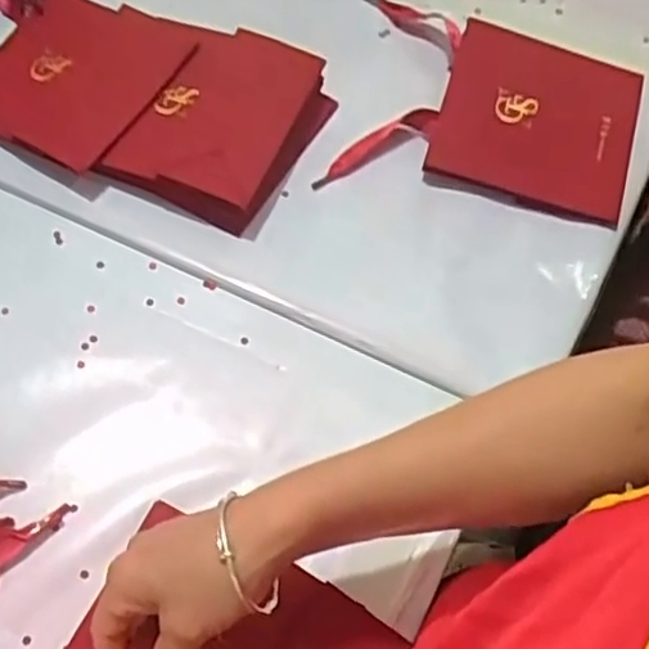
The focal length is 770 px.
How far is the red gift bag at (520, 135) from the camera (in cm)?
55.7
